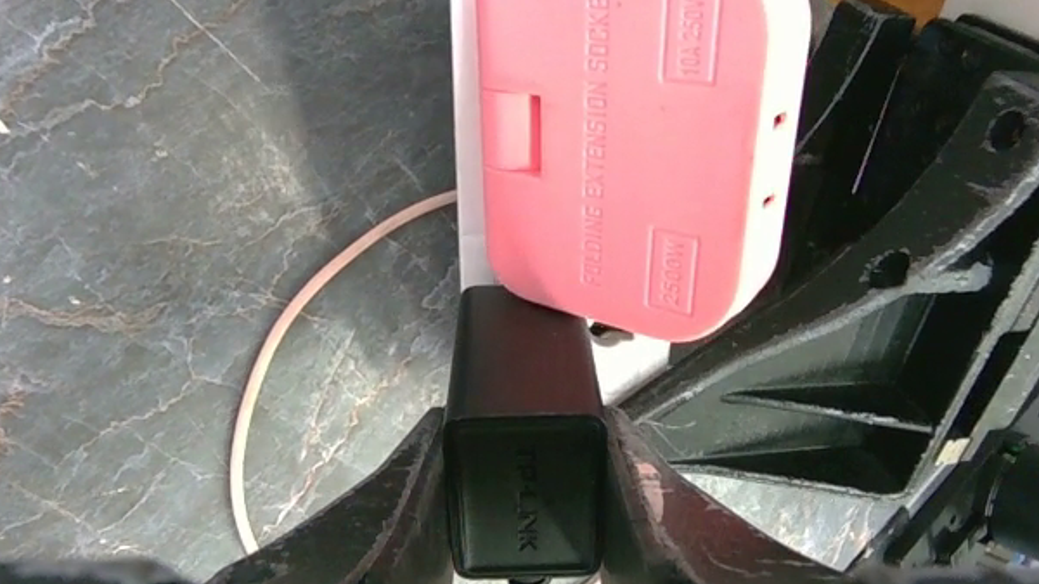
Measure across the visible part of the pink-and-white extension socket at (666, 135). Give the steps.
Physical size ~ 5.2 cm
Edge pixels: (480, 135), (793, 135)
Size in the image = 793 - 480 = 313 px
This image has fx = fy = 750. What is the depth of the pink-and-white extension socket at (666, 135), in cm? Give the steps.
Depth = focal length * physical size / size in the image = 750 * 5.2 / 313 = 12.5 cm
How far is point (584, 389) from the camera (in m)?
0.124
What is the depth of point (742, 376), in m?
0.170
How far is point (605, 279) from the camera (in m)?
0.133
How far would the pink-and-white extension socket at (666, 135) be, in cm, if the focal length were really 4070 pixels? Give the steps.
Depth = focal length * physical size / size in the image = 4070 * 5.2 / 313 = 67.6 cm
